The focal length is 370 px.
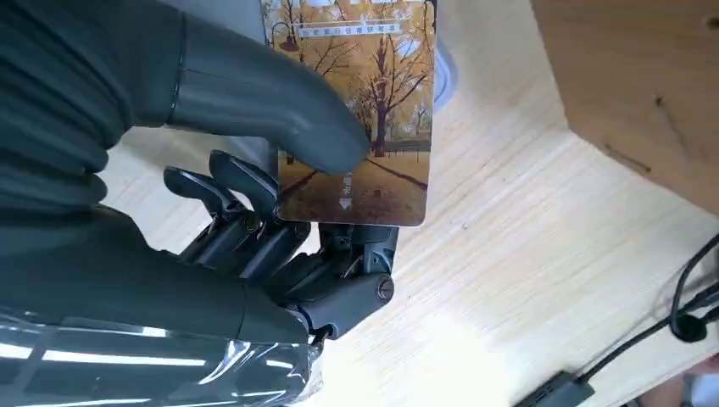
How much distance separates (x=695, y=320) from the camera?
32.8 centimetres

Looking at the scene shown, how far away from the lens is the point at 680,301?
33.2 cm

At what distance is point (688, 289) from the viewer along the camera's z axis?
1.071ft
